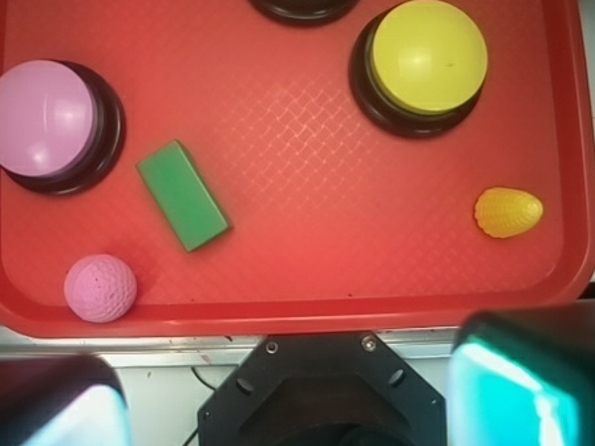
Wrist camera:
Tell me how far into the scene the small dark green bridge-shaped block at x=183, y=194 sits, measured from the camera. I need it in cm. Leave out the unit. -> 24.6
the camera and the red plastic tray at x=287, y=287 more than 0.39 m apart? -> no
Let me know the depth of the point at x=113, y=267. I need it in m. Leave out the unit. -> 0.244
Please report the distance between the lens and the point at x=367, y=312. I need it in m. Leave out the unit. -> 0.262
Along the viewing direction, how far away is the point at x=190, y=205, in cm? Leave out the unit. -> 24.6
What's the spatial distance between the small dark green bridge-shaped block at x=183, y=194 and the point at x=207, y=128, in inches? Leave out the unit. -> 2.3
